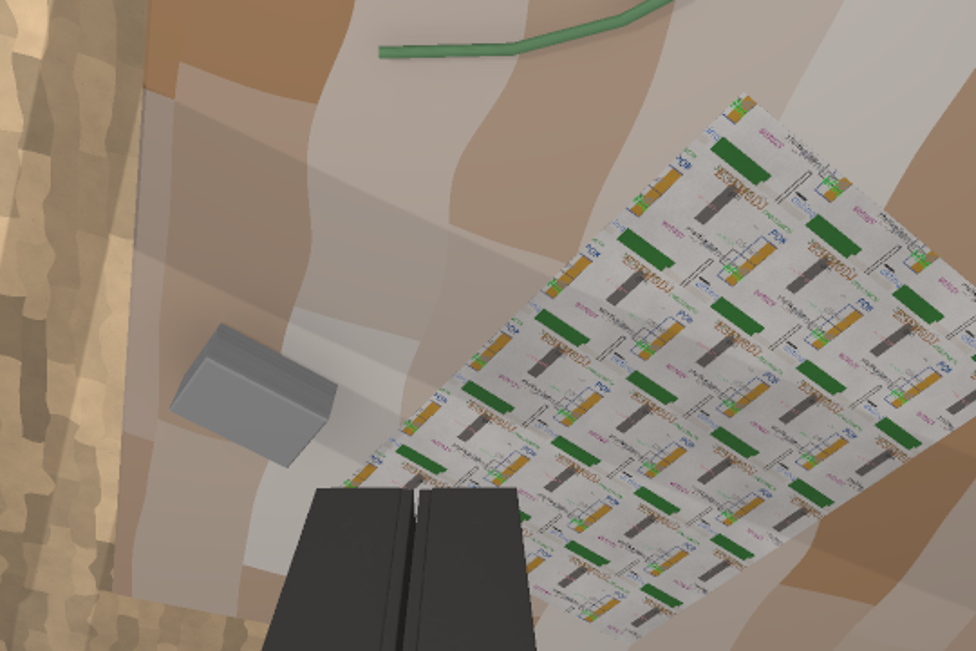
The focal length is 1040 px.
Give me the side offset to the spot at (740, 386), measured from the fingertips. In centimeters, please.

12.0 centimeters right.

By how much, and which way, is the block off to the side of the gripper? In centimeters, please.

10.8 centimeters left.

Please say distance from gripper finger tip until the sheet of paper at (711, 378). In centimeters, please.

Approx. 39.1 centimeters.

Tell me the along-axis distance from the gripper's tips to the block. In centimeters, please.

Approx. 29.9 centimeters.

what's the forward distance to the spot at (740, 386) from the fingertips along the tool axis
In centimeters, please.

Approx. 31.7 centimeters.

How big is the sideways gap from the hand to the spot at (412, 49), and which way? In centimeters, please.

2.6 centimeters left.

